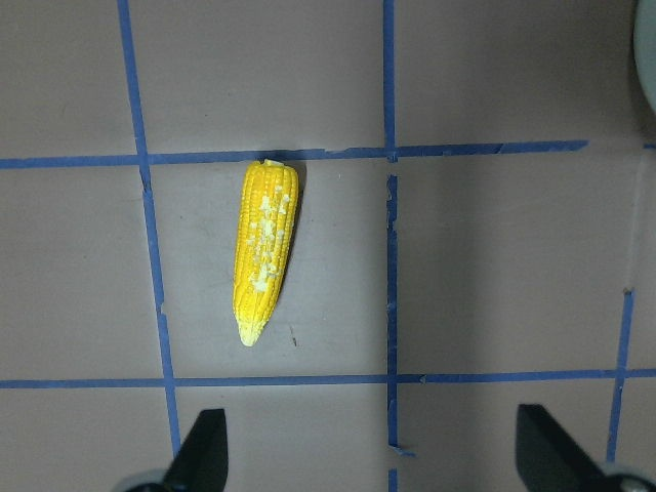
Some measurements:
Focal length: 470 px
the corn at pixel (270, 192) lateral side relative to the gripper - left
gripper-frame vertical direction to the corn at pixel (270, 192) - up
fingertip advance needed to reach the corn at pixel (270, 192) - 269 mm
